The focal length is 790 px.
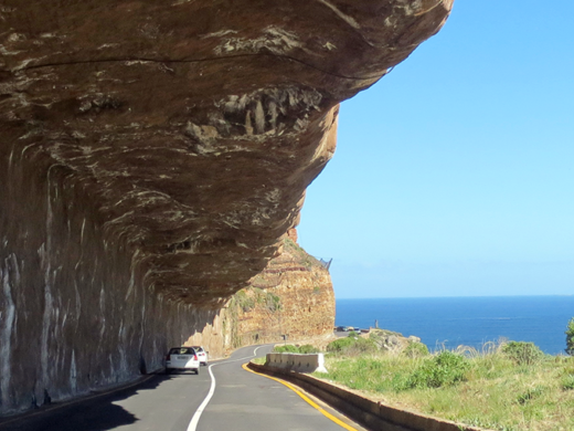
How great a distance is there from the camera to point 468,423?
31.4 ft

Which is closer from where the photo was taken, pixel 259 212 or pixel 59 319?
pixel 59 319

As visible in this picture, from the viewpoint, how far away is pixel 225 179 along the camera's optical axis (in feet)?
62.1

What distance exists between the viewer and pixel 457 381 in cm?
1588

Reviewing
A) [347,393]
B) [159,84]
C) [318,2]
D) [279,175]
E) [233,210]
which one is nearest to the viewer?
[318,2]

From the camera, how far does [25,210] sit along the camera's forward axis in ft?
48.0

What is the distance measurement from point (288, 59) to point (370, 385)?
29.6ft

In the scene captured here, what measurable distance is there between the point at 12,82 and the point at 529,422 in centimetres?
824

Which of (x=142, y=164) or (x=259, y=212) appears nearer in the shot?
(x=142, y=164)

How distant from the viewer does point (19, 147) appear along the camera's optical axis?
13963mm

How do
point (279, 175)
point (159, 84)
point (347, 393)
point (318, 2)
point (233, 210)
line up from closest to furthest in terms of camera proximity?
point (318, 2) < point (159, 84) < point (347, 393) < point (279, 175) < point (233, 210)

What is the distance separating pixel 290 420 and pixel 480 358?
23.4 feet

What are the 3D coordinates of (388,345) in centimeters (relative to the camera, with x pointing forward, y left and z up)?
(5483, -677, -880)

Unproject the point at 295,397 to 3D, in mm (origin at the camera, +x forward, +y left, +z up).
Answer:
(18672, -180, -4253)

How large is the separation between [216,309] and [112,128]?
52.2m

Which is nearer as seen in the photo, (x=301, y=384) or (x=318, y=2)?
(x=318, y=2)

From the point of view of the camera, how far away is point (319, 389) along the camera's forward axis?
20.0m

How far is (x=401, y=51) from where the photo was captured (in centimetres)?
1081

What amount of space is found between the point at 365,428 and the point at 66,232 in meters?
8.99

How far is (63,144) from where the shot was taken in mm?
14766

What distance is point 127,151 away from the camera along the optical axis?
16.0 m

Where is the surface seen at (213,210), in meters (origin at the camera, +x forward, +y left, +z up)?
(22.94, 2.14, 0.14)

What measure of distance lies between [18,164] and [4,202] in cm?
114
